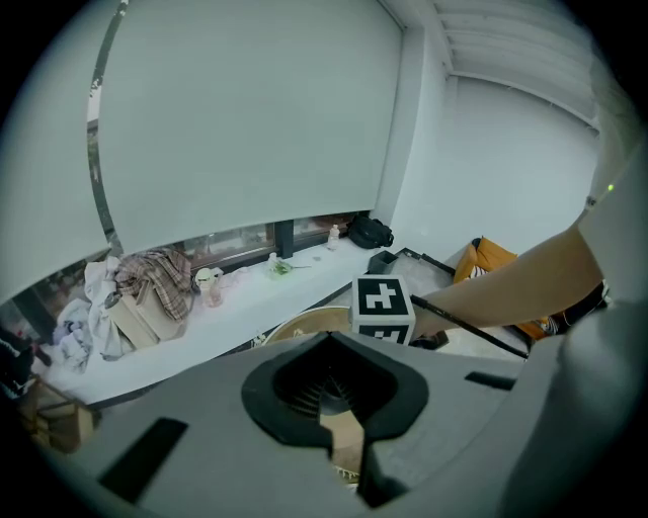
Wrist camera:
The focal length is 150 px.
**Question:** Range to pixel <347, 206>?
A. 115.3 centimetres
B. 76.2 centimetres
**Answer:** A

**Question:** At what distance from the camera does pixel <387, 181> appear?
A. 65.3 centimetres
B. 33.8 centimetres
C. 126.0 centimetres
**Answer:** C

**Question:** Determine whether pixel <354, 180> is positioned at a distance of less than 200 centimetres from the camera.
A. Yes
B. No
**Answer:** A

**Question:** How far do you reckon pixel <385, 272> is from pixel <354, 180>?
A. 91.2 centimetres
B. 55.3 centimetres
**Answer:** A

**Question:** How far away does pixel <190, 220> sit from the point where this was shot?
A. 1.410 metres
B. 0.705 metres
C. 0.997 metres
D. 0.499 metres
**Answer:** D

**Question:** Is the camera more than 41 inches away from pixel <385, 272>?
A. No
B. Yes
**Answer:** B

